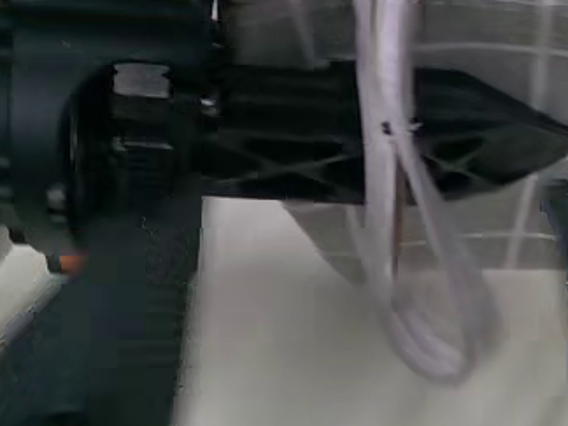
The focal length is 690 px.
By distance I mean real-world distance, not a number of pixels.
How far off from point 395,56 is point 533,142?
39 millimetres

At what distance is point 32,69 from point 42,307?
4.1 centimetres

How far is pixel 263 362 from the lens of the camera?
0.621 ft

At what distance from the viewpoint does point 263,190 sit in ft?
0.420

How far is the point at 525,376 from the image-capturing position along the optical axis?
0.185 m

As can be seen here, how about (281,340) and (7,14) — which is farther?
(281,340)

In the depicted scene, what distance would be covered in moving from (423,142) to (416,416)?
8.7 cm

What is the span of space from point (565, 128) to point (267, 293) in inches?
3.90

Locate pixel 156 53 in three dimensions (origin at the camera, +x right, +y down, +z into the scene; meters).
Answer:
(-0.019, -0.024, 0.103)

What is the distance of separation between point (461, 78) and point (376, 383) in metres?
0.094

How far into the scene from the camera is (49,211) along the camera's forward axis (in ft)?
0.359

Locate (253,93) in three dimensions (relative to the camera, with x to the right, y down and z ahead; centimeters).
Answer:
(-0.5, -2.0, 11.6)

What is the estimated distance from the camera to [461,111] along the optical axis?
0.390 ft

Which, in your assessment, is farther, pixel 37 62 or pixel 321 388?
pixel 321 388

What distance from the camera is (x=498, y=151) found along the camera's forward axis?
128 millimetres

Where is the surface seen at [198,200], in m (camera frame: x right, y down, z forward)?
(-0.012, -0.002, 0.100)

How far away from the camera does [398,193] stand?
0.120 meters

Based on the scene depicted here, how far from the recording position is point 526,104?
0.126 meters

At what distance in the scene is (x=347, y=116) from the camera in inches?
4.56

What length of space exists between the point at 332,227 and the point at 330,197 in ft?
0.118
